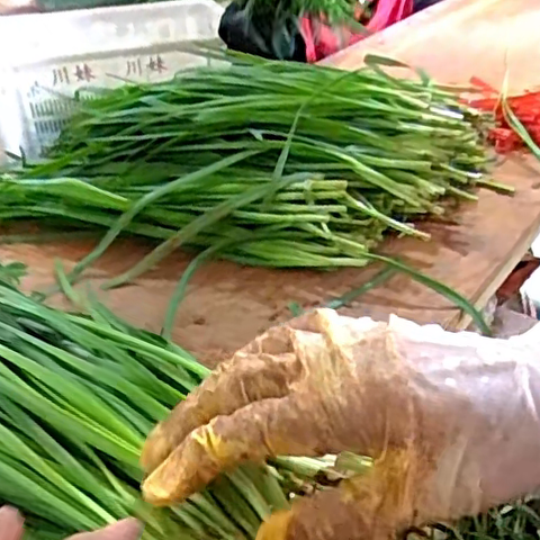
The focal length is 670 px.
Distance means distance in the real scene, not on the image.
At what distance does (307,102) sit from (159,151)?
14.0 cm

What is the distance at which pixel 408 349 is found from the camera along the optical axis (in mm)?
221

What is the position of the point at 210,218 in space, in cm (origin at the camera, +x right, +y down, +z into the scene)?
(-4.8, -4.0, 54.9)

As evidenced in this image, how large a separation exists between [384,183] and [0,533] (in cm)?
41.0

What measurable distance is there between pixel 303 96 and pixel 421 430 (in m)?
0.432

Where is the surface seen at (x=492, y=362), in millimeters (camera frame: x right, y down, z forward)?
(73, 31, 218)

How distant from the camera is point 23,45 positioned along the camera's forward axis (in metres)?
1.589

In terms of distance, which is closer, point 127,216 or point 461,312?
point 461,312

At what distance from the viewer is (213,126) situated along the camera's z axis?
587mm

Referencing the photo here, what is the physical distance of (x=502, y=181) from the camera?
2.199 feet

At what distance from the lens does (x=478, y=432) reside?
0.673 feet

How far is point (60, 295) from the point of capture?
51.8 centimetres

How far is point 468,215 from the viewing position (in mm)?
614

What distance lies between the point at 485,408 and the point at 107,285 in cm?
38.9

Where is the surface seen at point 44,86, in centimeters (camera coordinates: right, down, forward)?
(-49.0, -39.6, 151.0)

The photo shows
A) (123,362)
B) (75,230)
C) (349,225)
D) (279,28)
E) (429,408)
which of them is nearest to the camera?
(429,408)

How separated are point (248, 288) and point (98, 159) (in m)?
0.217

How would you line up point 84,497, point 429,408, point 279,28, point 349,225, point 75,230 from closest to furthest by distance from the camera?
point 429,408, point 84,497, point 349,225, point 75,230, point 279,28

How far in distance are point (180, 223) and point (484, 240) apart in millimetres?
258

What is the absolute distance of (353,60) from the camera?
1.096m

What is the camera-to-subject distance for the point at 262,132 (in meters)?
0.562

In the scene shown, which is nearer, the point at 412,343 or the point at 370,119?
the point at 412,343

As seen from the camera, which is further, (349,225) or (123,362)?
(349,225)
